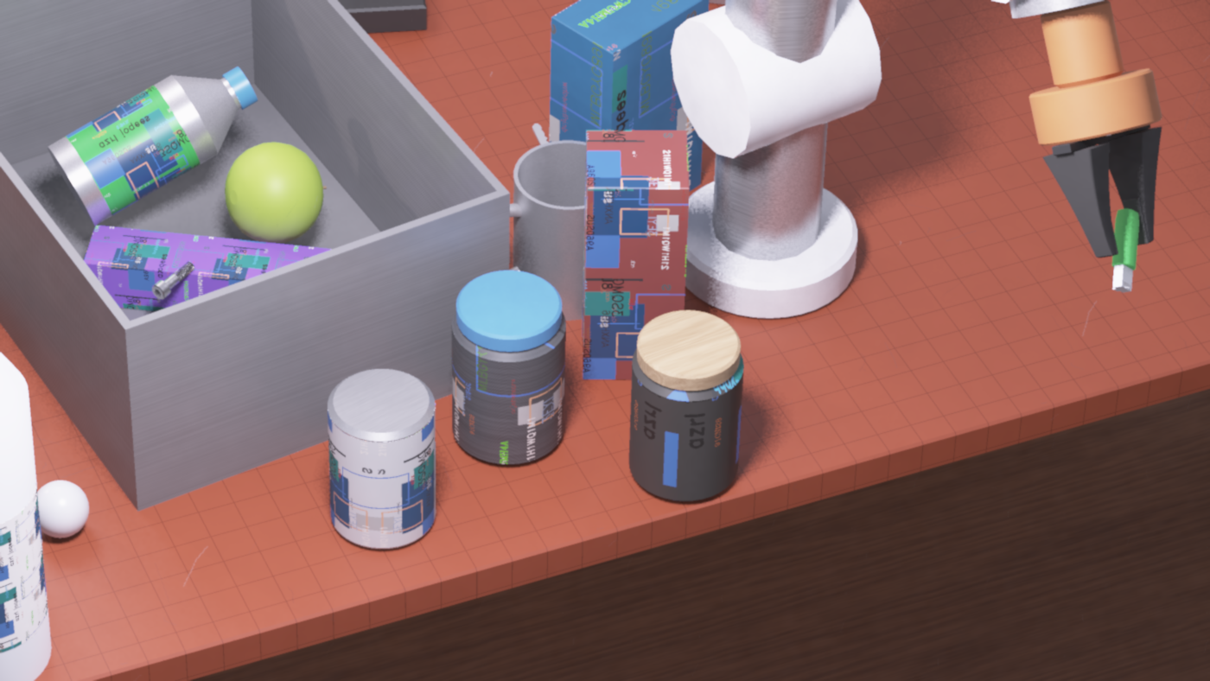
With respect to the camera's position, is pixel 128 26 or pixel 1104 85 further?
pixel 128 26

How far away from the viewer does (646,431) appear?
300.3cm

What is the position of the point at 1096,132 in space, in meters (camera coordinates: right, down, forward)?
(0.314, -0.133, 2.740)

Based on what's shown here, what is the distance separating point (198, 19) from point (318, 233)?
0.671 ft

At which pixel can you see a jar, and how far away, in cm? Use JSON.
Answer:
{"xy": [508, 367], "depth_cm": 299.4}

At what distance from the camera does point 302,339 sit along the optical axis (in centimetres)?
300.3

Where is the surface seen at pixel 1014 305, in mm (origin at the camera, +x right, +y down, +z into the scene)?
(306, -26, 3207)

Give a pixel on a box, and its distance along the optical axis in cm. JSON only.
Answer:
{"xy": [631, 241], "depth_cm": 304.7}

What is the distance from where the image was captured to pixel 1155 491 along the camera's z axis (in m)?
4.311

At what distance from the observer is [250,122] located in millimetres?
3348

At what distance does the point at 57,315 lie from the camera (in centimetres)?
303.4

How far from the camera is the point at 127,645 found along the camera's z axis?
2920 mm

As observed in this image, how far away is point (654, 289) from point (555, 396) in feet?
0.366

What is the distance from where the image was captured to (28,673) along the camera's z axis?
2.885m

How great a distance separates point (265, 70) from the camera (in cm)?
335.3

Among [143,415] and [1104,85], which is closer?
[1104,85]

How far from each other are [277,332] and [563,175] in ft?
1.008

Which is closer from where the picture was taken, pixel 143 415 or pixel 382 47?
pixel 143 415

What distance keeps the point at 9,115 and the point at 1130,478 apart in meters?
1.475
